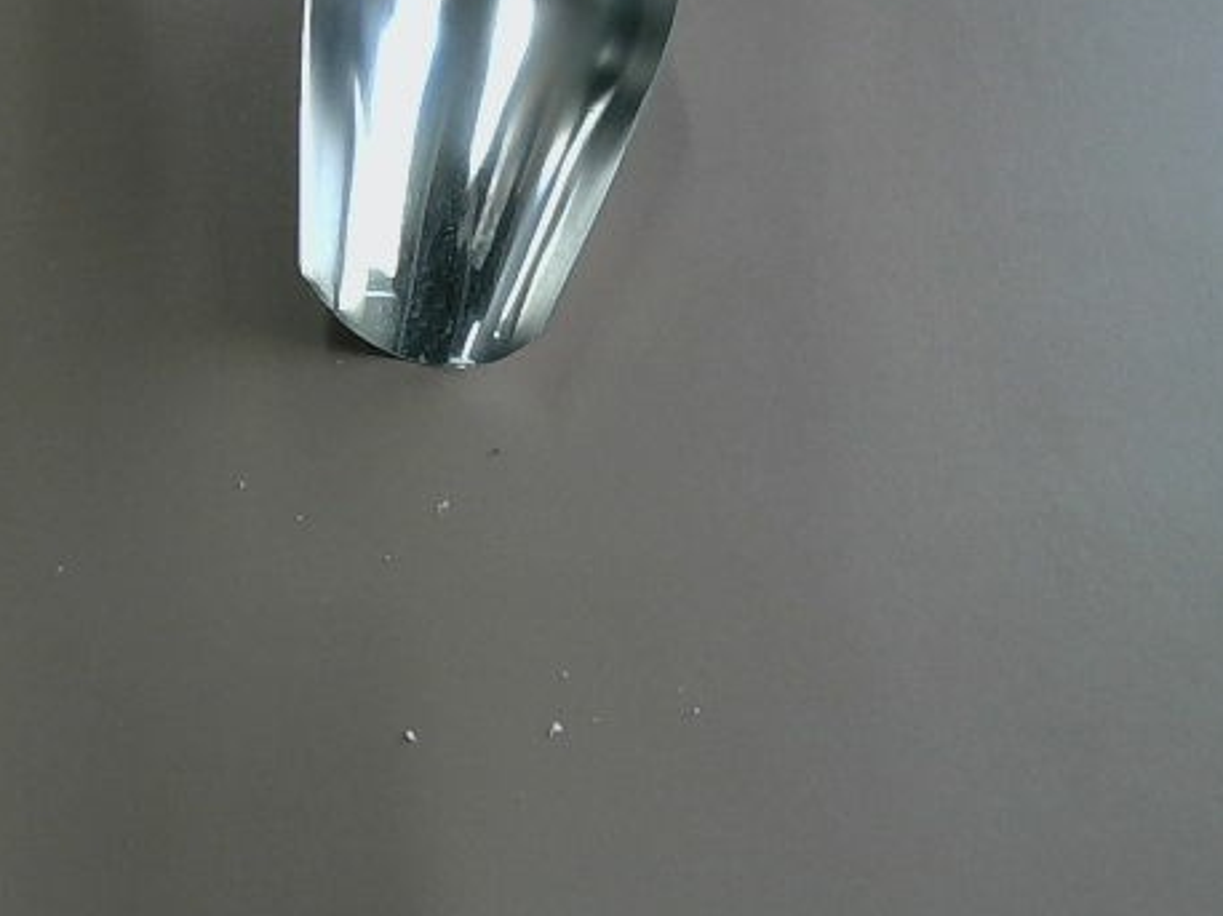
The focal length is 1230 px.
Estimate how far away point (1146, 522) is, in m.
0.34
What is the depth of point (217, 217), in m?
0.35
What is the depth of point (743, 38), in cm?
36.0
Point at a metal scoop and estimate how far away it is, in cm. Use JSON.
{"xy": [492, 1], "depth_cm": 33.5}
